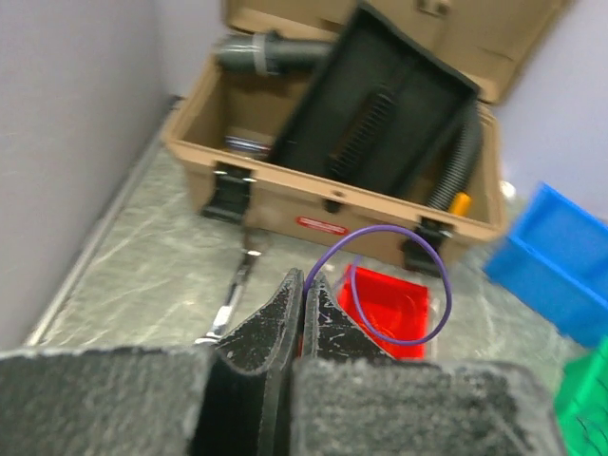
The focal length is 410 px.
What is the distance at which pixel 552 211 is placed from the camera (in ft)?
2.186

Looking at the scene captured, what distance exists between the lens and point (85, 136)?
562 mm

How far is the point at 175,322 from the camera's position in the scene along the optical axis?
56.2 cm

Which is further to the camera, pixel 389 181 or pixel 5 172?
pixel 389 181

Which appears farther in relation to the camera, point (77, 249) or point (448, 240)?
point (77, 249)

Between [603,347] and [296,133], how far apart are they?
0.534m

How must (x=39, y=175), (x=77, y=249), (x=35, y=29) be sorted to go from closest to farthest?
(x=35, y=29)
(x=39, y=175)
(x=77, y=249)

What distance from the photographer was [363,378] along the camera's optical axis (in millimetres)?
33

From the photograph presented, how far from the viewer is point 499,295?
66.1cm

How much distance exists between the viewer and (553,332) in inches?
25.16

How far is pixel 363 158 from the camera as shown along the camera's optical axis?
2.038ft

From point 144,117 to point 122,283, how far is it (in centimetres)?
29.6

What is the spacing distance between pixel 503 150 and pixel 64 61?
0.688m

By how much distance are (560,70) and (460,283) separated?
358mm

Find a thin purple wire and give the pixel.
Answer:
[383,228]

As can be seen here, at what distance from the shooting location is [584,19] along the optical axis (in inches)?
20.60

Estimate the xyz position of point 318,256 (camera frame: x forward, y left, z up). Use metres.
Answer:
(0.647, -0.025, -0.046)

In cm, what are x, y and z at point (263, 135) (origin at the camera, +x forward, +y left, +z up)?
(73.6, 7.0, 16.4)
